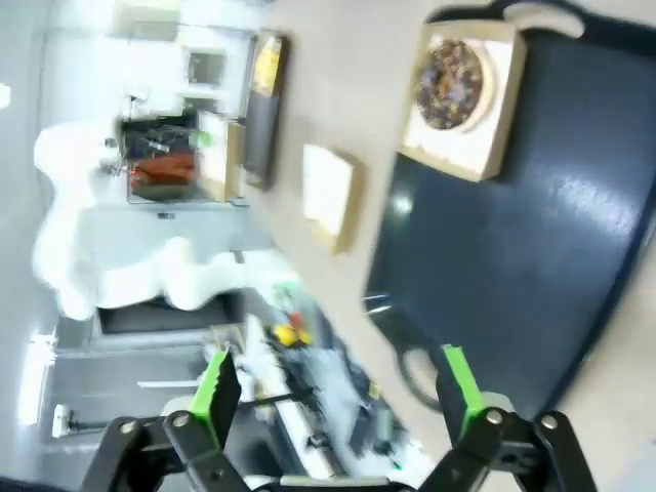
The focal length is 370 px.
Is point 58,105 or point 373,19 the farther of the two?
point 58,105

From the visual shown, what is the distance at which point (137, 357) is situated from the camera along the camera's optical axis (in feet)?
12.253

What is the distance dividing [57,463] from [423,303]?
361.9 cm

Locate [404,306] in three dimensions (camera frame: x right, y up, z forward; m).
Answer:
(0.093, -0.065, 0.449)

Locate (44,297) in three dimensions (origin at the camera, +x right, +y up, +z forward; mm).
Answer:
(-3090, -474, 3175)

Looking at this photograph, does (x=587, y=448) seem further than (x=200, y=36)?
No

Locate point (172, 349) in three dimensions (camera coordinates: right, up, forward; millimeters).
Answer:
(-1916, -1164, 4178)

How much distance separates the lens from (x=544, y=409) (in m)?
0.261

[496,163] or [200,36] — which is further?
[200,36]

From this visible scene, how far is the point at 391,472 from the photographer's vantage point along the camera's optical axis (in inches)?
28.99

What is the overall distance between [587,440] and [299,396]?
717 mm

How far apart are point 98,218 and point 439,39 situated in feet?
14.539

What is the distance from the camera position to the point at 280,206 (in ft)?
2.789

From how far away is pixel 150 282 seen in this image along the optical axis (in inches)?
37.21

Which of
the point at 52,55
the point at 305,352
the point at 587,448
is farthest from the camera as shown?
the point at 52,55

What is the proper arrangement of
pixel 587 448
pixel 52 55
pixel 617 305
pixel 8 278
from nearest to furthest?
pixel 617 305 < pixel 587 448 < pixel 8 278 < pixel 52 55

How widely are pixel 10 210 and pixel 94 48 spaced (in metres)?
1.882

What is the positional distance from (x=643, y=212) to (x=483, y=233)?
0.160 m

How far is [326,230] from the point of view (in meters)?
0.621

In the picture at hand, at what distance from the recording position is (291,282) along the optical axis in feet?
3.736

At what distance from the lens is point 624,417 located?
0.655ft

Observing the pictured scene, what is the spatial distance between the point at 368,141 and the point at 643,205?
0.381 metres

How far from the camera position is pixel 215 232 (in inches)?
176.38
